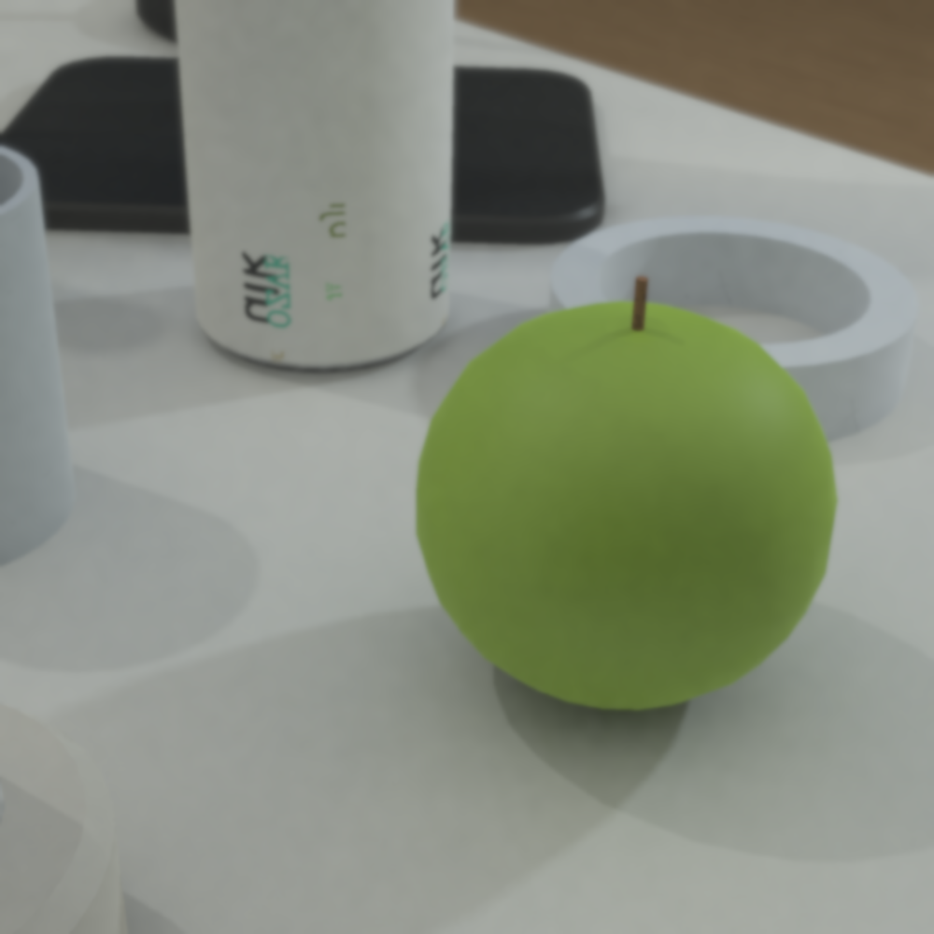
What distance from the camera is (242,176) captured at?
1.387 ft

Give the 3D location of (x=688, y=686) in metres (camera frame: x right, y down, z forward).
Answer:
(0.041, 0.041, 0.302)

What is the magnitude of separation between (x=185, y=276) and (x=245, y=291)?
0.073 meters

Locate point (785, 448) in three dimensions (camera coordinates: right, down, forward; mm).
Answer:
(58, -3, 293)

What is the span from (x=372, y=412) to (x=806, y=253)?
141mm

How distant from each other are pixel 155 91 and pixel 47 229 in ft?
0.399

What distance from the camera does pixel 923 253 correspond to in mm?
536

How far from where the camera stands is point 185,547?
1.230ft

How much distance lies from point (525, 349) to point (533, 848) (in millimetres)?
92

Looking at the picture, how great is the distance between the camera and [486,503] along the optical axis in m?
0.292

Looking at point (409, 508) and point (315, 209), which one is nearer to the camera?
point (409, 508)

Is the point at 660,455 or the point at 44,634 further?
the point at 44,634

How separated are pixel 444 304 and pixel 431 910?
22.4 cm

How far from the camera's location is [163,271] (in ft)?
1.673

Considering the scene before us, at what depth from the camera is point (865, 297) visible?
455 millimetres

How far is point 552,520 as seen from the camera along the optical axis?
28.5cm

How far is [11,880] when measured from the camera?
9.27 inches

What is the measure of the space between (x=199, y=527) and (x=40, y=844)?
0.147m

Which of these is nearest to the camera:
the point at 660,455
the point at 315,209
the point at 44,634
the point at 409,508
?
the point at 660,455

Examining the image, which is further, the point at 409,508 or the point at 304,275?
the point at 304,275

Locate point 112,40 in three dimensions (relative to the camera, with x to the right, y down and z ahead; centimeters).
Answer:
(-15.9, -19.2, 72.8)

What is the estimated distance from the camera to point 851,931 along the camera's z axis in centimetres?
27.7

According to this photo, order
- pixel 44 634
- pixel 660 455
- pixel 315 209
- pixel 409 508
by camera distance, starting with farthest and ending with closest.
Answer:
pixel 315 209, pixel 409 508, pixel 44 634, pixel 660 455
